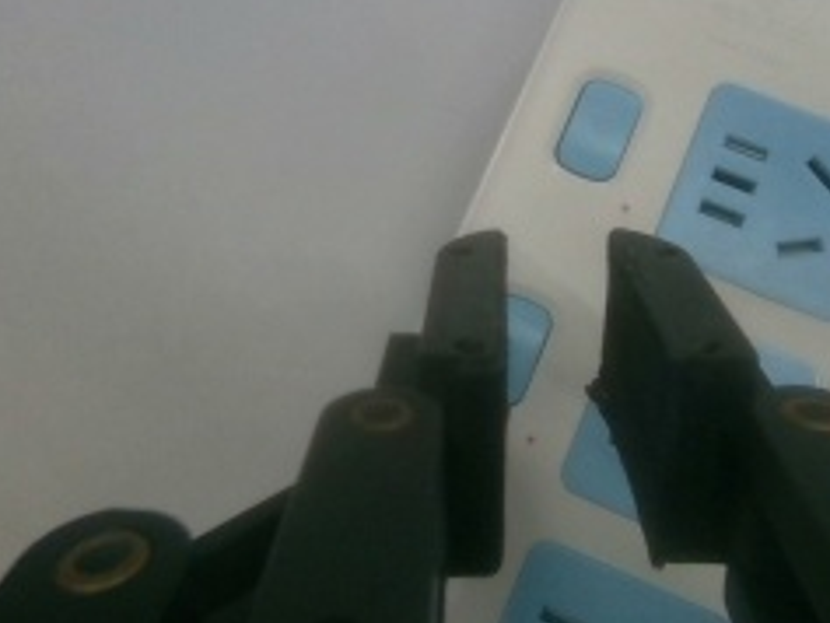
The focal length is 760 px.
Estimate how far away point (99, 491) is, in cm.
15.3
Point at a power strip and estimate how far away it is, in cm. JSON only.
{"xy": [719, 127], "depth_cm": 13.5}
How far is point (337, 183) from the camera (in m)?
0.165
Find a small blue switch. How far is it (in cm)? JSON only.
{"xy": [607, 110], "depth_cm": 13.7}
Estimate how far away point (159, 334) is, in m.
0.159
